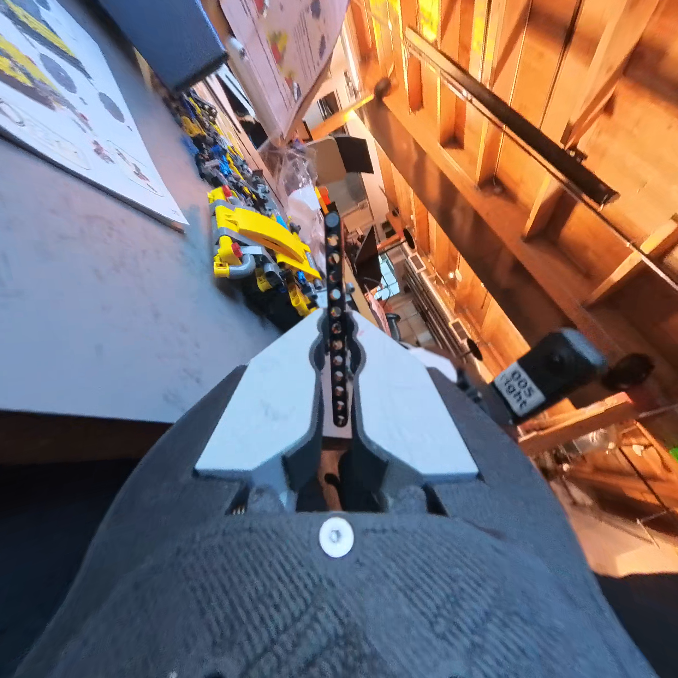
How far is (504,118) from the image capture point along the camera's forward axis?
3.227 m

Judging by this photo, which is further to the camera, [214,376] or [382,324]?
[382,324]

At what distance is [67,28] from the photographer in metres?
0.143

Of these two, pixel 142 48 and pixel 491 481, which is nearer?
pixel 491 481

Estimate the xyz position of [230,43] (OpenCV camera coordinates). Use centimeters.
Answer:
(-15.2, -41.5, 39.9)

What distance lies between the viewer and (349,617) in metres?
0.041

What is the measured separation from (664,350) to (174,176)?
15.717ft

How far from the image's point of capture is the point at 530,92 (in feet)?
10.801

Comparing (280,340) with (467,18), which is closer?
(280,340)

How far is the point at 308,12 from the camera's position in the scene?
494mm

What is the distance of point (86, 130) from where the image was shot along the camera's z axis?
4.74 inches

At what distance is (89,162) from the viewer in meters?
0.113

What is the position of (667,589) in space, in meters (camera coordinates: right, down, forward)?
(0.235, 0.179, 0.203)

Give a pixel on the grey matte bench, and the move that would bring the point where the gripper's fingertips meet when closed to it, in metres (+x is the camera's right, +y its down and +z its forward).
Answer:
[91,293], offset (-0.076, 0.001, -0.064)

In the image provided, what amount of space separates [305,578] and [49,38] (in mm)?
225

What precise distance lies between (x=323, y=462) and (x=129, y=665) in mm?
301

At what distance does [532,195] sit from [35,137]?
523.1 cm

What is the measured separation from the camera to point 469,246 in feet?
14.678
